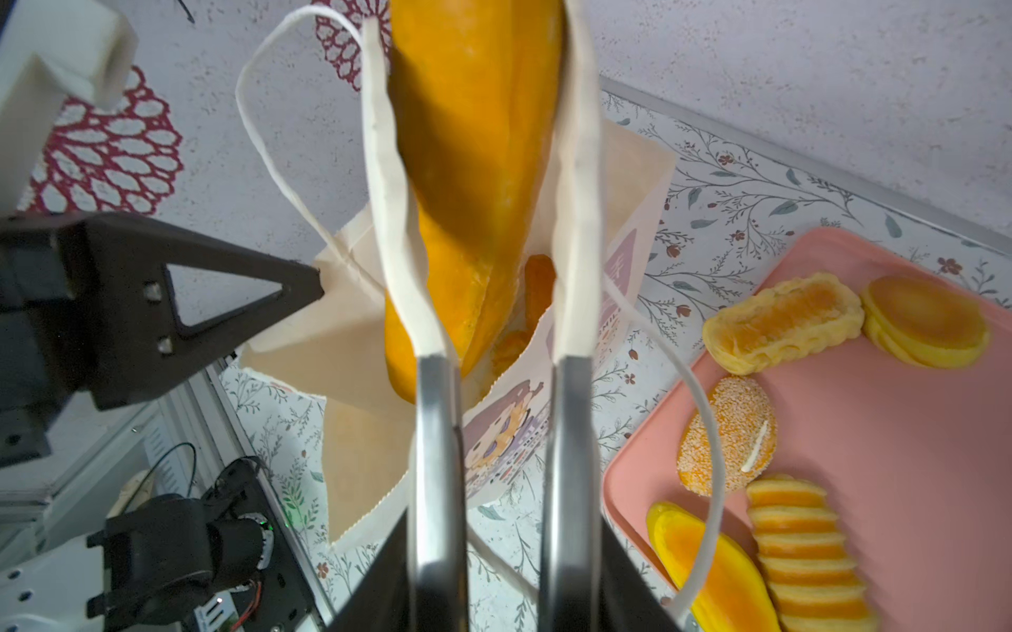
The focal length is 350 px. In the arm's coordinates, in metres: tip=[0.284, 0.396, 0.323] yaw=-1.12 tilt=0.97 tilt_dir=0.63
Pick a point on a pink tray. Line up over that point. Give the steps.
Pink tray: at (903, 437)
Spot straight below the gripper: (498, 509)
Gap right in the image ≈ 0.289 m
Gap up in the image ≈ 0.047 m
Image right, in the arm's axes = (cos(yaw), sin(yaw)) = (cos(-1.12), sin(-1.12)) = (0.436, -0.900)
Image up, in the arm's axes = (-sin(yaw), cos(yaw)) = (0.900, 0.436)
Move = gap right · image right + gap up · image up = 0.289 · (0.436, -0.900) + 0.047 · (0.900, 0.436) = (0.168, -0.240) m
New position = tip + move = (0.284, 0.396) + (0.168, -0.240) = (0.452, 0.156) m
Distance to move = √(0.168² + (-0.240)²) = 0.293 m
Lined up before the move (within 0.02 m)? 0.293 ≥ 0.02, so no
